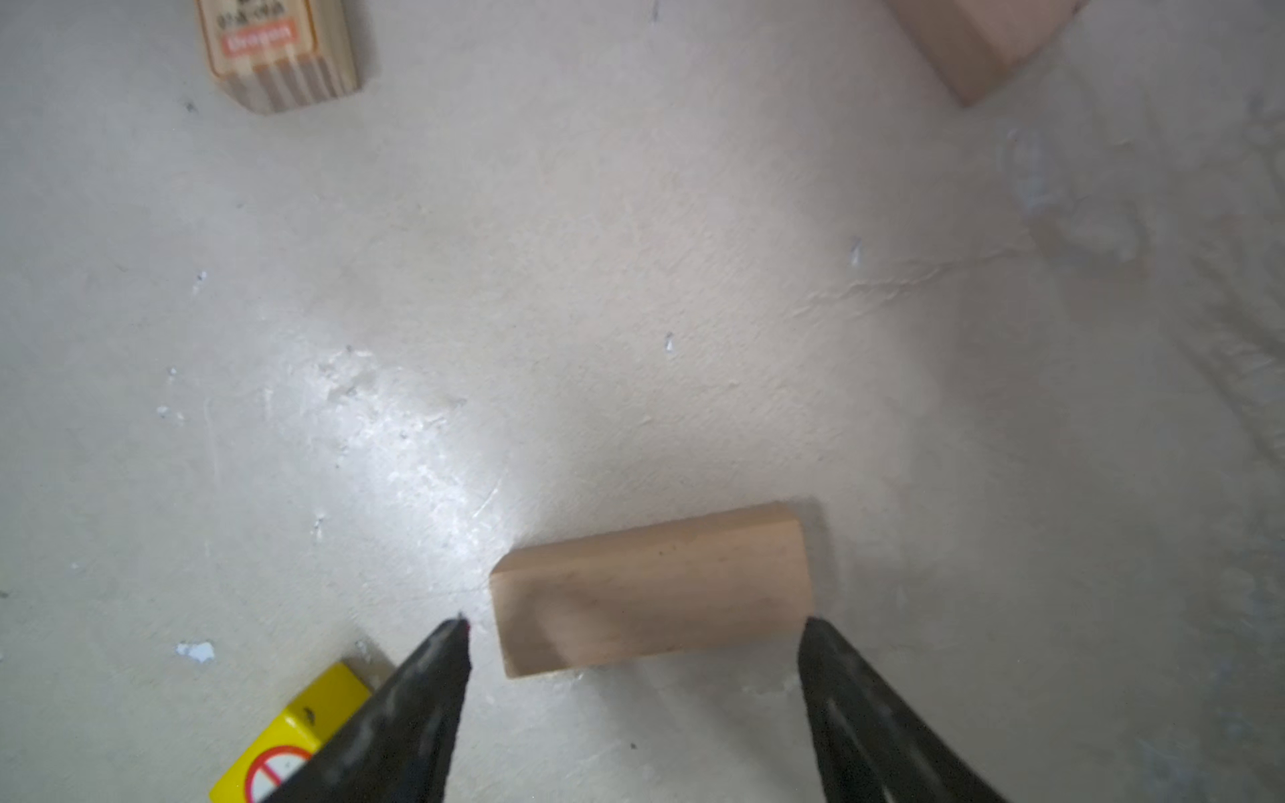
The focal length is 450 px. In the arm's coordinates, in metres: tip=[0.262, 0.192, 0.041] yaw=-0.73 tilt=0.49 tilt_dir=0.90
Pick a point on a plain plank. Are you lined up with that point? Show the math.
Plain plank: at (650, 591)
Going straight down, the gripper lands at: (632, 618)
Error right in the picture ≈ 0.004 m
Error up in the picture ≈ 0.006 m
Picture right, in the arm's axes = (cos(yaw), sin(yaw)) = (cos(-0.73), sin(-0.73)) = (0.745, -0.667)
Picture up, in the arm's axes = (-sin(yaw), cos(yaw)) = (0.667, 0.745)
Move = error right · picture right + error up · picture up = 0.004 · (0.745, -0.667) + 0.006 · (0.667, 0.745) = (0.007, 0.002) m
New position = tip + move = (0.262, 0.192) + (0.007, 0.002) = (0.269, 0.194) m
Length of the move = √(0.007² + 0.002²) = 0.007 m
Lined up (within 0.02 m)? 0.007 < 0.02, so yes
